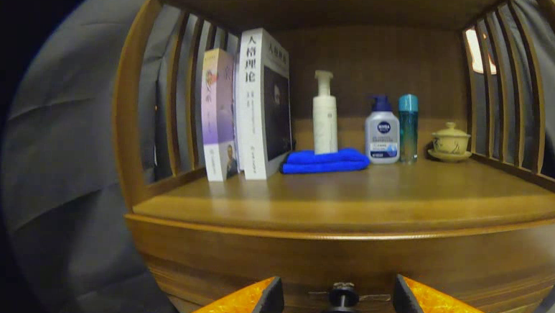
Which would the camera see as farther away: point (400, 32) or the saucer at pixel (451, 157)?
point (400, 32)
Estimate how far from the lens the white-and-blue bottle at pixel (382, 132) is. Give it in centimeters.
37 centimeters
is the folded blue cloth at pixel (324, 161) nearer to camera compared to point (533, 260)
no
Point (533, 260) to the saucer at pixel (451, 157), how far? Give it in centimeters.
28 centimeters
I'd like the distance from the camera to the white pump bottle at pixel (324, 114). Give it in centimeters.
40 centimeters
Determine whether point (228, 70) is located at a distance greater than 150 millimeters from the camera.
yes
